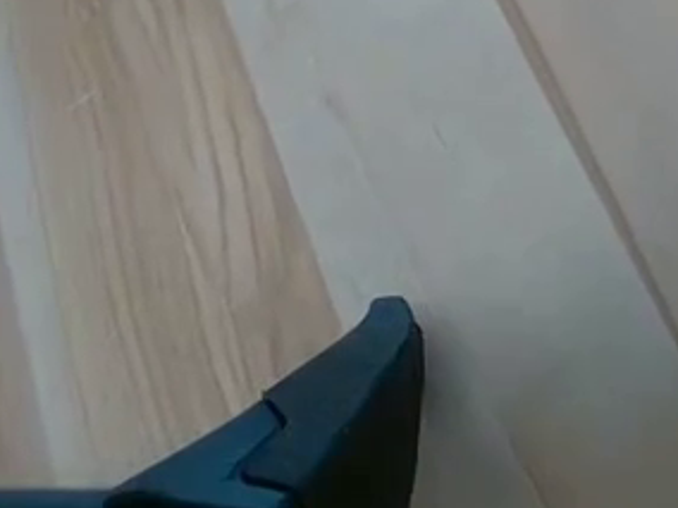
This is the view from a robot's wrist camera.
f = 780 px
camera to the spot at pixel (650, 461) distance pls
Give it in centimeters. Number only. 10.1
Any idea how far the spot at pixel (297, 96) is from the spot at pixel (457, 113)? Give it in centimeters. Number only. 2.7
Of the spot at pixel (27, 222) and the spot at pixel (521, 482), which has the smaller depth? spot at pixel (521, 482)
Need depth of the spot at pixel (297, 96) from the camera. Give it in centimeters. Number only. 13.0
The spot at pixel (559, 15) is how far from the camera? Give it in centimeters. Number only. 12.6
Estimate the real-world distance between the spot at pixel (521, 482) and the spot at pixel (27, 222). Give it in centimeters. Number only. 8.5
If I'm looking through this camera, how far away is the spot at pixel (292, 129)? Give it in centimeters. Number only. 12.8
